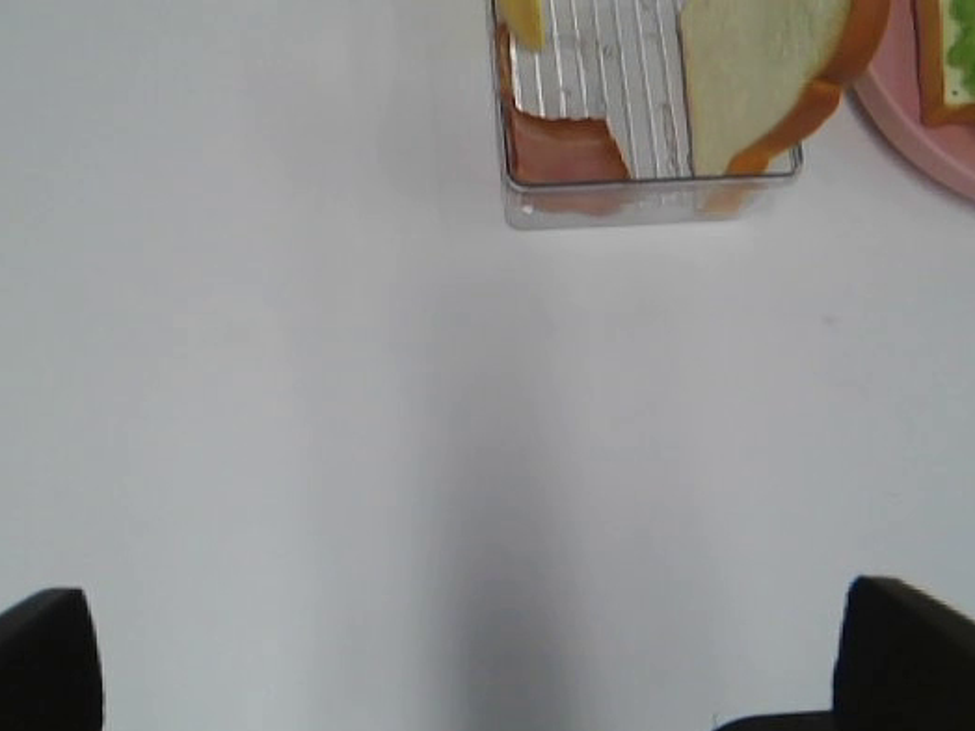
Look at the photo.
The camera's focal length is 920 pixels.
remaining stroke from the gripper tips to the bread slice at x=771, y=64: 30.7 cm
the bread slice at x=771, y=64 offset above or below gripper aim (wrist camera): 6.9 cm up
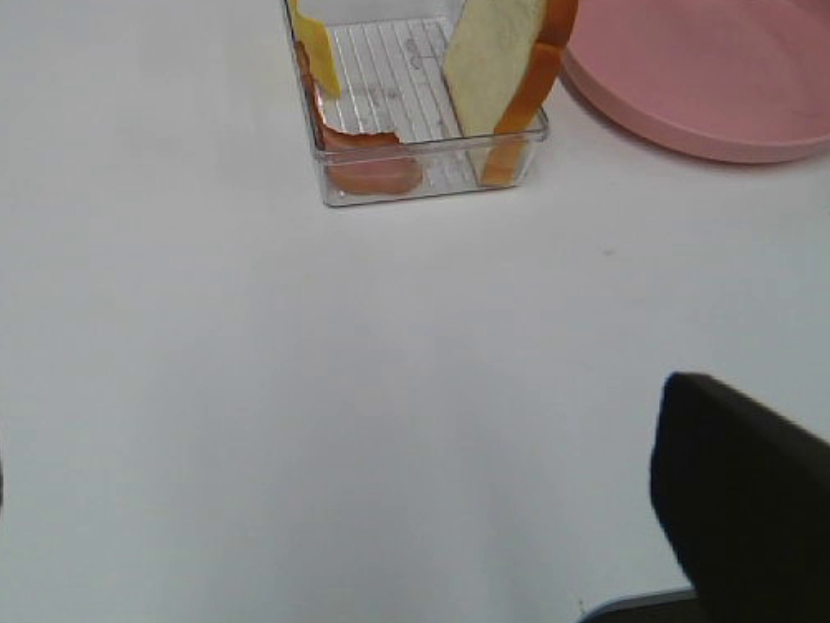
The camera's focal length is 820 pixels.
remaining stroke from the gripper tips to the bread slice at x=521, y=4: 34.6 cm
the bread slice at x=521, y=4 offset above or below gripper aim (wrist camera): 2.5 cm up
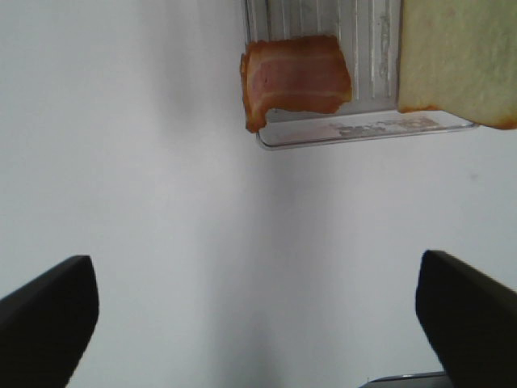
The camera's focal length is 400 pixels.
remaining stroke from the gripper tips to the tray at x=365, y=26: 17.8 cm
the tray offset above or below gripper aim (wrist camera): 7.1 cm up
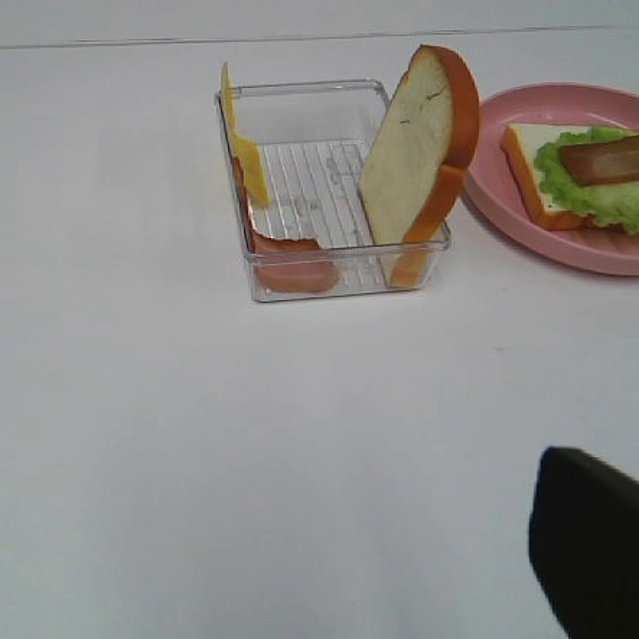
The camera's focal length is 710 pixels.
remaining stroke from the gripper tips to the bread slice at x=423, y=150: 34.6 cm
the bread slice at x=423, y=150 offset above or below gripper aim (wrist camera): 1.1 cm up
